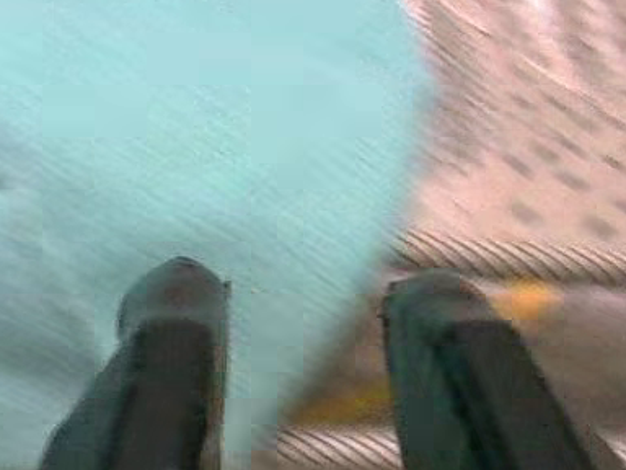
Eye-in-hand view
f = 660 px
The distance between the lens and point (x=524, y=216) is 199mm.
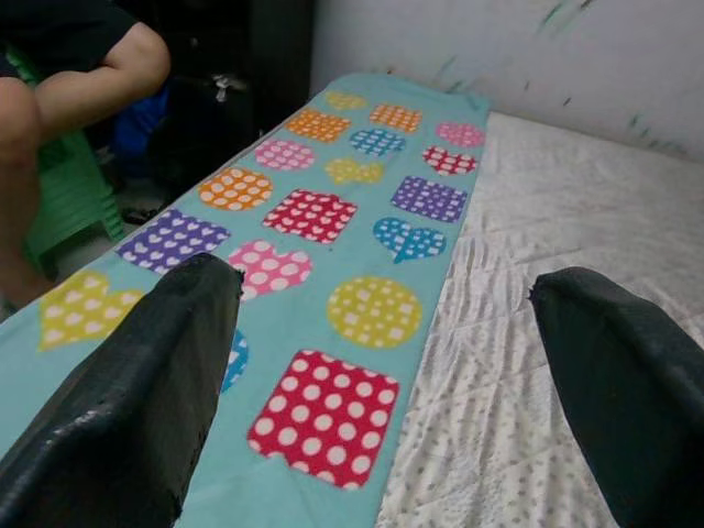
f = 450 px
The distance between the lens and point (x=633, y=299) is 78mm.
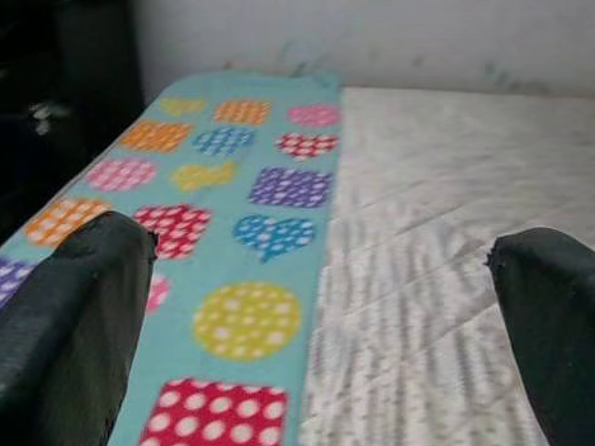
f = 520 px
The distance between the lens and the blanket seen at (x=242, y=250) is 733mm.
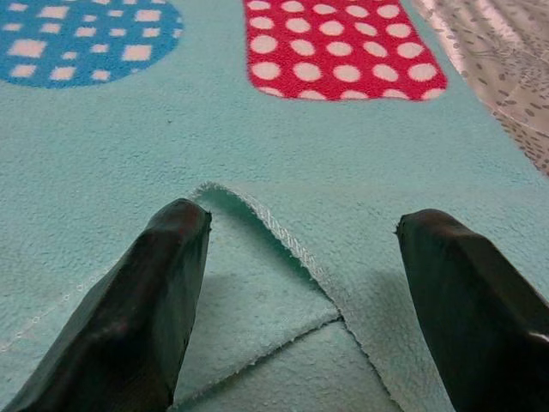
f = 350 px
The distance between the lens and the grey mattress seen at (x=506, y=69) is 249mm.
